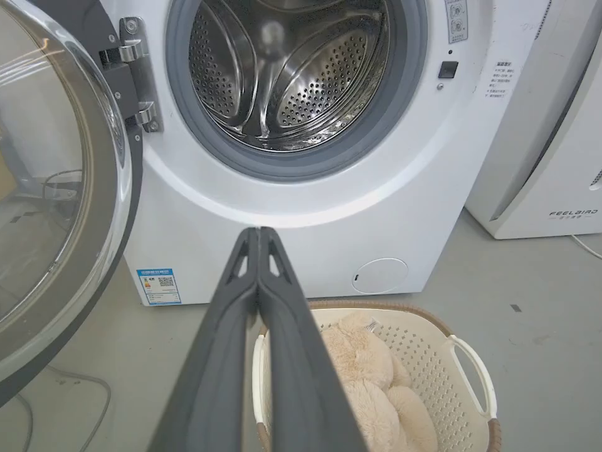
What's the distance to pixel 338,339 from the camera position (inches)? Digits only.

19.4

How far is pixel 596,173 from where the picture was taken (inches)? Digits only.

30.4

Any idea how far pixel 338,339 is from pixel 420,314 (inches)? Digits only.

5.5

So how far away from us is pixel 420,314 in this picture (inches)? Digits only.

20.4

From the camera, how far is pixel 201,221 (inches)? Digits only.

19.8

